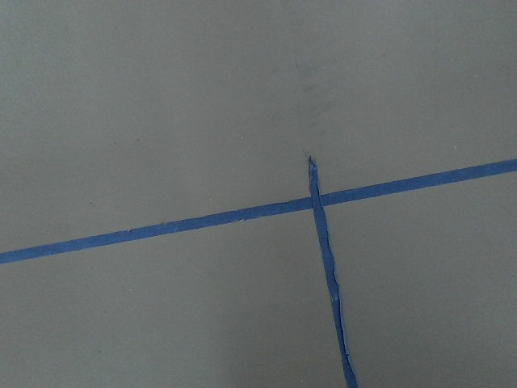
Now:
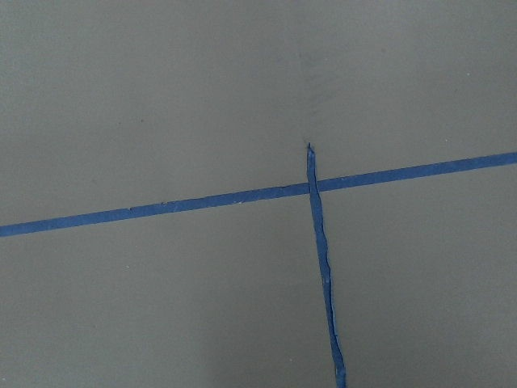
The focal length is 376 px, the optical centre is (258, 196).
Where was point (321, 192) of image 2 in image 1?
[324, 207]
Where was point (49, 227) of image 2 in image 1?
[50, 252]
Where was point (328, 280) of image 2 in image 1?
[336, 298]
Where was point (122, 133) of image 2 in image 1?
[119, 154]
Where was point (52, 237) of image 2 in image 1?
[54, 262]
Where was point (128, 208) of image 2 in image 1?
[127, 231]
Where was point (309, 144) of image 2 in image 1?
[310, 157]
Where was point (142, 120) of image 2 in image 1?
[138, 139]
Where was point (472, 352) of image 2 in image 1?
[491, 369]
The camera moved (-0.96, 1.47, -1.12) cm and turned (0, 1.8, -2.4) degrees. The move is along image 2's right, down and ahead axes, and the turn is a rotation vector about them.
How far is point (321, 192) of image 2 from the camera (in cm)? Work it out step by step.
Same point in image 1: (324, 207)
Lens distortion: small
Corrected for the turn = (324, 207) rotated by (0, -1.8, 2.4) degrees = (311, 209)
Disparity in y = 209 - 192 = 17 px
Pixels from centre = 209 - 196 = 13 px
Depth = (focal length × move down - pixels from centre × move ahead) / disparity = (376 × 1.47 - 13 × (-1.12)) / 17 = (552.72 - (-14.56)) / 17 = 567.28 / 17 = 33.4 cm
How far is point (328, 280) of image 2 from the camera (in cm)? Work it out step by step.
Same point in image 1: (336, 298)
Lens distortion: small
Corrected for the turn = (336, 298) rotated by (0, -1.8, 2.4) degrees = (319, 300)
Disparity in y = 300 - 280 = 20 px
Pixels from centre = 300 - 196 = 104 px
Depth = (focal length × move down - pixels from centre × move ahead) / disparity = (376 × 1.47 - 104 × (-1.12)) / 20 = (552.72 - (-116.48)) / 20 = 669.2 / 20 = 33.5 cm
